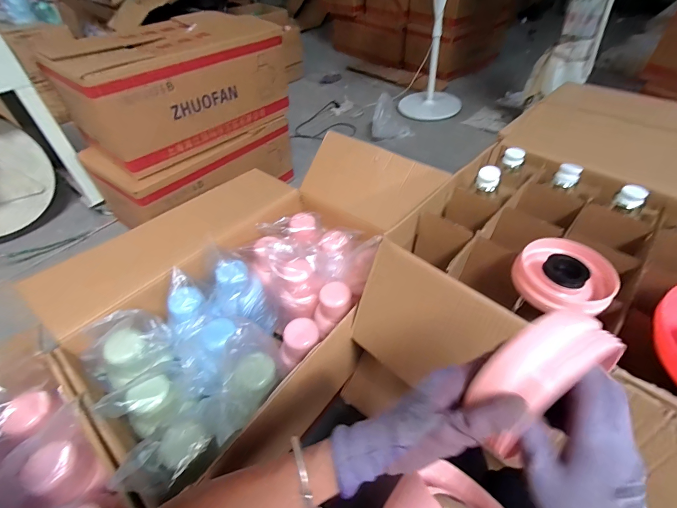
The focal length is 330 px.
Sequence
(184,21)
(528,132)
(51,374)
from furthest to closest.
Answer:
(184,21), (528,132), (51,374)

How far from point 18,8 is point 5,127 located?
127.3 cm

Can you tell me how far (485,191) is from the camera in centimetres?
73.2

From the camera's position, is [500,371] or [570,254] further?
[570,254]

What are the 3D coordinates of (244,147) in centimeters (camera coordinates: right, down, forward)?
(-38.1, -43.1, 133.6)

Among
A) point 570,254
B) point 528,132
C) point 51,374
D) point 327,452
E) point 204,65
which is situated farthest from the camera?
point 204,65

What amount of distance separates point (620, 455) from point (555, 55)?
1.931 meters

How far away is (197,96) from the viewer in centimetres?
109.9

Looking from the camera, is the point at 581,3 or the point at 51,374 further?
the point at 581,3

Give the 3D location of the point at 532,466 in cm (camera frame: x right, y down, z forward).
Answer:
(13.7, 15.0, 23.4)

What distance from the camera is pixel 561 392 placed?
0.715 ft

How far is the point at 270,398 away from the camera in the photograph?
1.913ft

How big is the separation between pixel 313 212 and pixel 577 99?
774 mm

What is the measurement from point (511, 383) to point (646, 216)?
724 mm

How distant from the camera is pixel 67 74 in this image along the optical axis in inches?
33.67

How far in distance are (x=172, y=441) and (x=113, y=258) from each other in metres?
0.541

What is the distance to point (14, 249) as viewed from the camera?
1471 mm

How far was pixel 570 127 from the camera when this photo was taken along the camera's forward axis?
0.838 m

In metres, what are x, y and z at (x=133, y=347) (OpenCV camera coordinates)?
(-0.415, 0.189, 0.669)

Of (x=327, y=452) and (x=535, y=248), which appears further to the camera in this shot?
(x=535, y=248)

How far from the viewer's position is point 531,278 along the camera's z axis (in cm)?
52.2

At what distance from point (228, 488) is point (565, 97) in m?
1.120

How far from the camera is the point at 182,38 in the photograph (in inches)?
42.88
